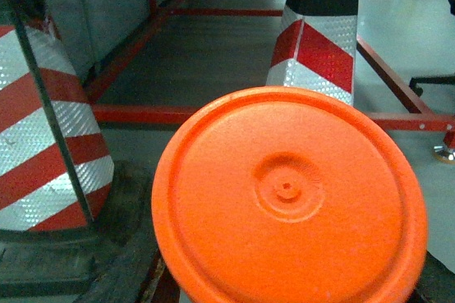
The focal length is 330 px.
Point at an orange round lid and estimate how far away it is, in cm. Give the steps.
Pixel: (289, 210)
Edge pixels: (153, 200), (423, 200)
Size in pixels = 423 − 153 = 270 px
Actual size ≈ 5.2 cm
Depth = focal length × actual size ÷ size in pixels = 330 × 5.2 ÷ 270 = 6.4 cm
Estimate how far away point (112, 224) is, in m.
0.74
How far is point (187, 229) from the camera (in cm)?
6.2
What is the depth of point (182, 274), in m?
0.06
